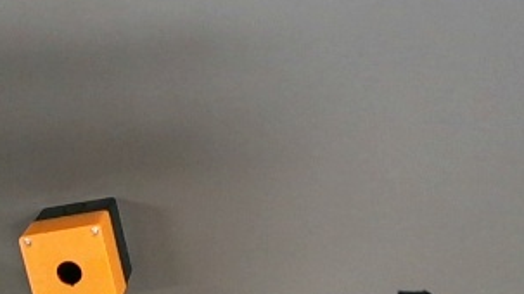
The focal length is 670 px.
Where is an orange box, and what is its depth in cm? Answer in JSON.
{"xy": [73, 246], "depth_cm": 56.1}
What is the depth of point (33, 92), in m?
0.604
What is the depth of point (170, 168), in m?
0.614
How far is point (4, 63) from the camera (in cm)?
60.0
